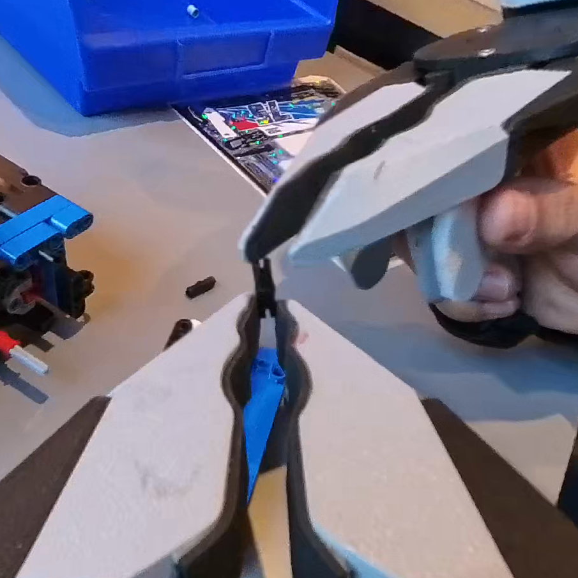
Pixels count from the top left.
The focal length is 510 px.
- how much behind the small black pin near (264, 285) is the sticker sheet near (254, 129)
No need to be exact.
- 0.24 meters.
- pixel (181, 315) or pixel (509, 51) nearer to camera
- Pixel (509, 51).
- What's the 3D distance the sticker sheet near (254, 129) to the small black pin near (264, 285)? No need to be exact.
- 0.26 meters.
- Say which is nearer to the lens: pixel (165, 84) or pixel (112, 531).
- Pixel (112, 531).
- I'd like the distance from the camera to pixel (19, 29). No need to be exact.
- 0.35 meters.
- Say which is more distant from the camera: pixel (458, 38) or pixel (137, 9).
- Pixel (137, 9).
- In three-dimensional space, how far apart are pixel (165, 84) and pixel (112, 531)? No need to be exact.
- 0.33 meters.
